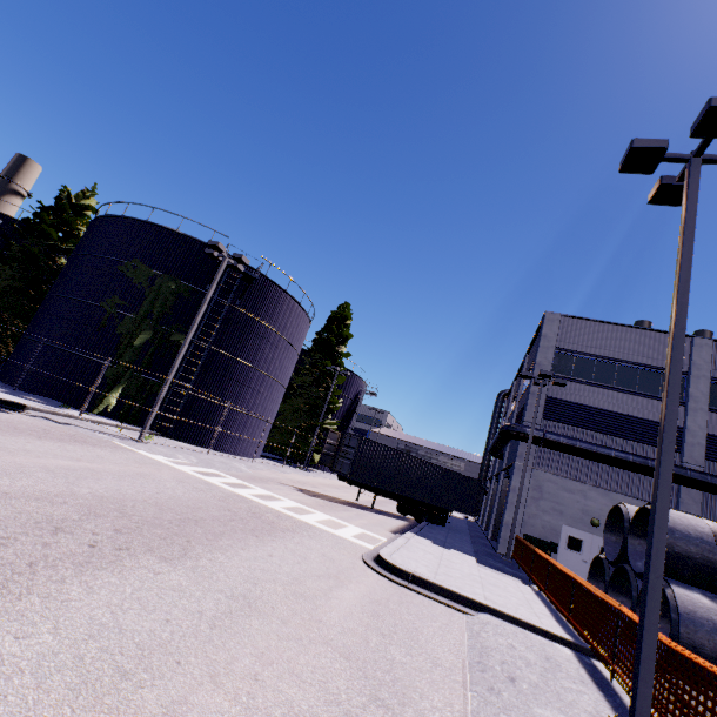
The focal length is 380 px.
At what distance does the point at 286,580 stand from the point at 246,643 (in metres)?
2.48

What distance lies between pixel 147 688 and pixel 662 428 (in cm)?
751

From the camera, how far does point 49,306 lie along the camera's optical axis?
2374cm

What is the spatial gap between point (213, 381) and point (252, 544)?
697 inches

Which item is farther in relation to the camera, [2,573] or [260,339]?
[260,339]

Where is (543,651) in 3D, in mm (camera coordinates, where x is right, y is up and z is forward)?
(3546, -5622, 7266)

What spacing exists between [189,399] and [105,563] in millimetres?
19440

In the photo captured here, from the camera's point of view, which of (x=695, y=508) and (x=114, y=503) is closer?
(x=114, y=503)

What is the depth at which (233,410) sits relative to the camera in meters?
25.5

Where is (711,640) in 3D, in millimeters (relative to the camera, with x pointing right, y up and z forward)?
(7553, -6022, 8108)

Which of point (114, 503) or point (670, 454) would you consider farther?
point (114, 503)

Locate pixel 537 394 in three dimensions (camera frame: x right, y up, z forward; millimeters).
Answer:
(10191, -2039, 21431)

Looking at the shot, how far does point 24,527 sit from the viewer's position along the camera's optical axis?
543 cm

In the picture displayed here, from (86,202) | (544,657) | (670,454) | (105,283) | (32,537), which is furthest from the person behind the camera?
(86,202)

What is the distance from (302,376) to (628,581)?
3221 cm

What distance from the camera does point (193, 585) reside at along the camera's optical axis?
17.7 ft

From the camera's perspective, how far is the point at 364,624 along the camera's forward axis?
6056mm

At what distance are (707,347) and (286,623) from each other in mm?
27160

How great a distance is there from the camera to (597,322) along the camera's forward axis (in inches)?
941

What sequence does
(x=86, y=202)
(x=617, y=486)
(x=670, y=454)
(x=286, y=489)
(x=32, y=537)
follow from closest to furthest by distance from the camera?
(x=32, y=537)
(x=670, y=454)
(x=286, y=489)
(x=617, y=486)
(x=86, y=202)

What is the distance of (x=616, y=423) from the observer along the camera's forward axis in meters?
21.8

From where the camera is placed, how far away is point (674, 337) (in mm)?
6468

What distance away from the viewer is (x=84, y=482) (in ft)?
28.0
